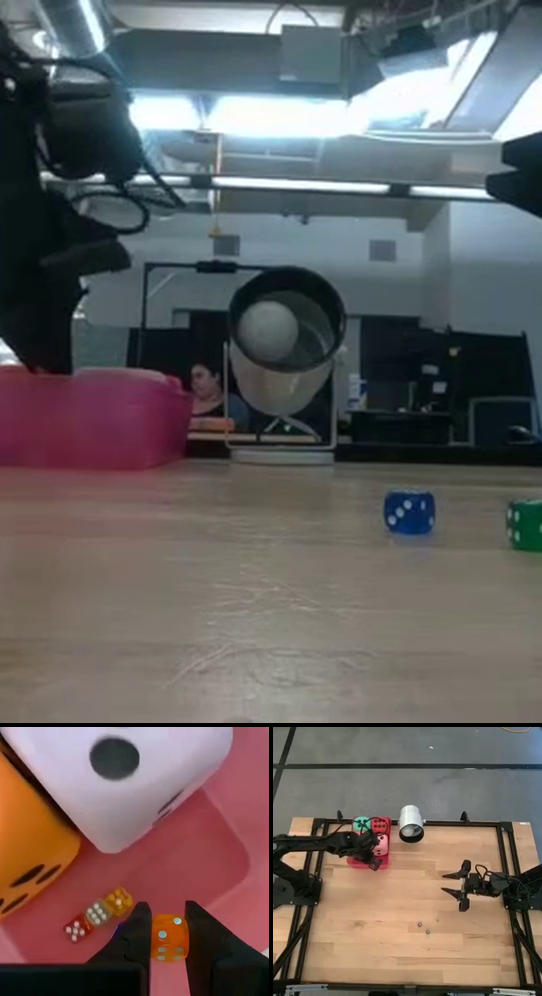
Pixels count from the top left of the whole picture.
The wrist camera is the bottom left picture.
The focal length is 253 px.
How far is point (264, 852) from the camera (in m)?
0.17
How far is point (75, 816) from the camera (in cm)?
10.0
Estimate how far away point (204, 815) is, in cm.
17.2
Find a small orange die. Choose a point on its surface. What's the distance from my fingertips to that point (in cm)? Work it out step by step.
Where the fingertips would meet: at (158, 914), depth ~ 11.0 cm
Small orange die: at (169, 938), depth ~ 9.4 cm
Forward = object depth - fingertip depth = 9.4 - 11.0 = -1.6 cm
Right of the fingertips ~ 0.3 cm
Down from the fingertips ~ 0.6 cm
Straight-line distance = sqrt(forward**2 + right**2 + down**2) = sqrt((-1.6)**2 + 0.3**2 + 0.6**2) = 1.7 cm
